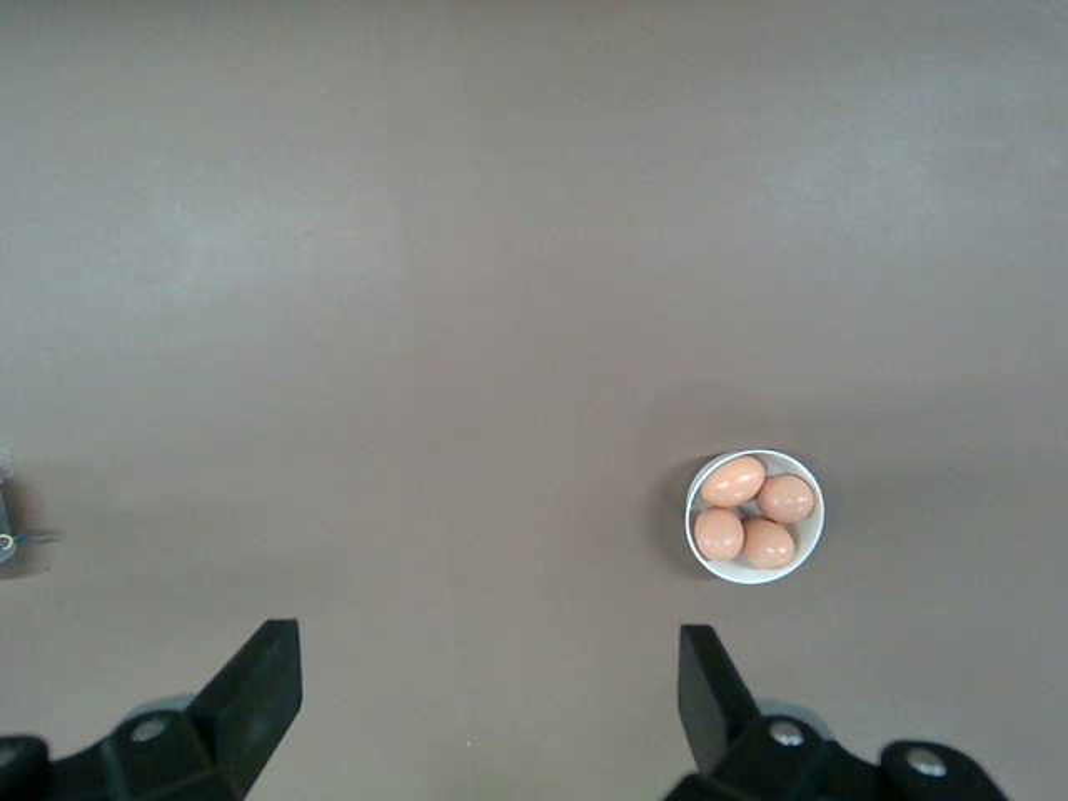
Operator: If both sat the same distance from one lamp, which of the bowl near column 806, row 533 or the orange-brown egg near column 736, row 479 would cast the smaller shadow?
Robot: the orange-brown egg
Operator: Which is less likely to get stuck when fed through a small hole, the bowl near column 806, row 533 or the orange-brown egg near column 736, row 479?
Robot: the orange-brown egg
